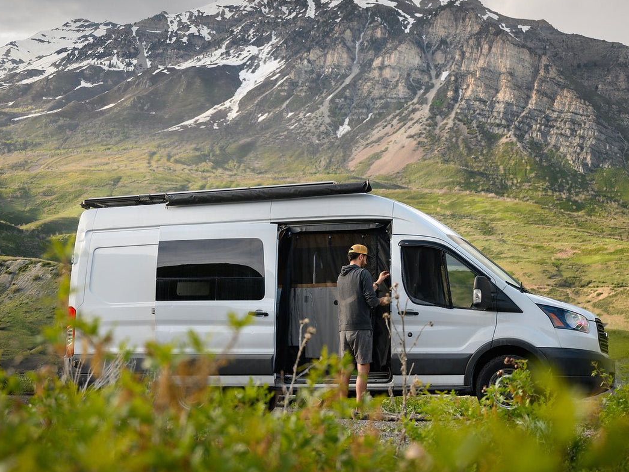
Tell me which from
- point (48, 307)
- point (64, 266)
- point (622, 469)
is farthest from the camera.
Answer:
point (48, 307)

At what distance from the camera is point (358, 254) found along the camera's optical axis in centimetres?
780

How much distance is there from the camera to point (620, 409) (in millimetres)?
5103

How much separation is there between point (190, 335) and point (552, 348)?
671 cm

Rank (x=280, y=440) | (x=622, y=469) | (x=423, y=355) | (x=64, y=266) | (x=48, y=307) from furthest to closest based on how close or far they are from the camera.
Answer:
(x=48, y=307) → (x=423, y=355) → (x=622, y=469) → (x=64, y=266) → (x=280, y=440)

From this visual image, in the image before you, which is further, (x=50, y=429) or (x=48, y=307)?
(x=48, y=307)

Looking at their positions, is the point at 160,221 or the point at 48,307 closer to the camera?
the point at 160,221

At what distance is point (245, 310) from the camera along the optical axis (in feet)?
27.4

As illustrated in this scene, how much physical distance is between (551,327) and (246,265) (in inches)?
158

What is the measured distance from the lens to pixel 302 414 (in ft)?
7.77

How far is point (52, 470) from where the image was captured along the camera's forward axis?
5.25 ft

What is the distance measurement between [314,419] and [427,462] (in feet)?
1.47

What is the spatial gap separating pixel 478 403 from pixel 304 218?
4168 millimetres

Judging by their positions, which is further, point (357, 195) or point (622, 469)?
point (357, 195)

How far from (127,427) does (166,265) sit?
22.1 ft

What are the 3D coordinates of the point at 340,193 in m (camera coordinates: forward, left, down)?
(8.37, -0.35, -0.57)

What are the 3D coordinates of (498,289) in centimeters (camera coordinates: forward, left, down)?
(778, -232, 67)

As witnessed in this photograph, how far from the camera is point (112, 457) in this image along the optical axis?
1.35m

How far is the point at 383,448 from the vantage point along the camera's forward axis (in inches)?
116

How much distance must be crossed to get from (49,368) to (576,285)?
49826 millimetres

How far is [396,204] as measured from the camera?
27.8ft

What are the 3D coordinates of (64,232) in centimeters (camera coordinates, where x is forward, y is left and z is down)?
(7671, 3071, -48)

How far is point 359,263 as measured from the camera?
25.5 feet
